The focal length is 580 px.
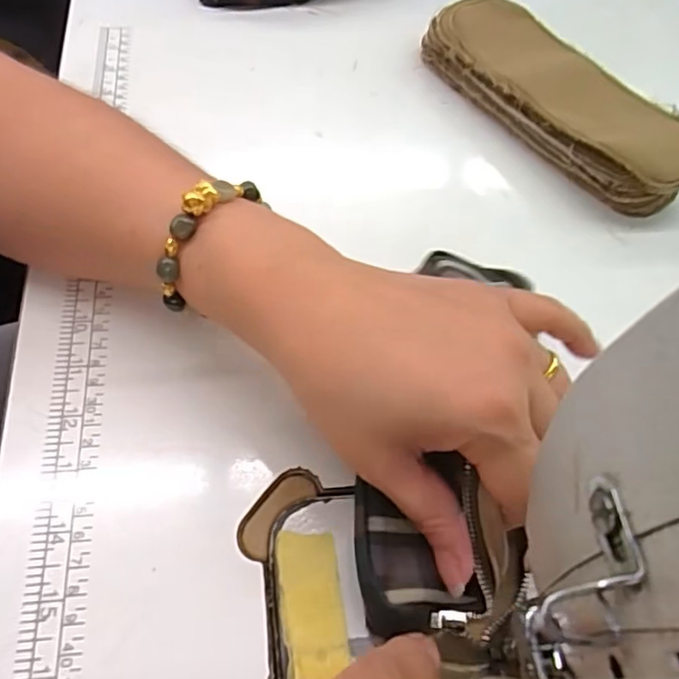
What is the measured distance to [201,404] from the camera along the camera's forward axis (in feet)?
0.887

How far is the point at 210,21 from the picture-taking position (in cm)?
42.8

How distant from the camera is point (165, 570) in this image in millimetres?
231

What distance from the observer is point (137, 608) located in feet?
0.725

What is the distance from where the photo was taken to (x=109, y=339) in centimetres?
27.7

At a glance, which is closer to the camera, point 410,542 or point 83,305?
point 410,542

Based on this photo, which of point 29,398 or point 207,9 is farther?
point 207,9

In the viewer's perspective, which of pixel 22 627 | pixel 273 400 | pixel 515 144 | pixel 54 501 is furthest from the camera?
pixel 515 144

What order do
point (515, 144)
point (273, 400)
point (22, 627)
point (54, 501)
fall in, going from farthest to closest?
point (515, 144) → point (273, 400) → point (54, 501) → point (22, 627)

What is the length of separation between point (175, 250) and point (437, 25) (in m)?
0.284

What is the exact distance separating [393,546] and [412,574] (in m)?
0.012

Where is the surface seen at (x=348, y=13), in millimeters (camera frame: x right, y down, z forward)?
(6, -256, 454)

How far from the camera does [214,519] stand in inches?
9.67

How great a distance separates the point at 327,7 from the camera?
1.483 ft

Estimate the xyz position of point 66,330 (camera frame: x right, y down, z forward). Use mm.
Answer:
(-136, -4, 278)

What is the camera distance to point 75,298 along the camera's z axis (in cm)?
28.7

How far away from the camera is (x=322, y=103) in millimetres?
425

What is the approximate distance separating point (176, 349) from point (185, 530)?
86 mm

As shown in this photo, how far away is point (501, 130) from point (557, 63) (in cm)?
6.0

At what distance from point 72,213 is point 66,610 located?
0.164 meters

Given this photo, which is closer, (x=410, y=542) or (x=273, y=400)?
(x=410, y=542)

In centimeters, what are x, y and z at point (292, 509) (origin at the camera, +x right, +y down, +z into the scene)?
(-2.1, 7.3, 25.3)

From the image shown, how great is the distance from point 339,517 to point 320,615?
0.039 metres
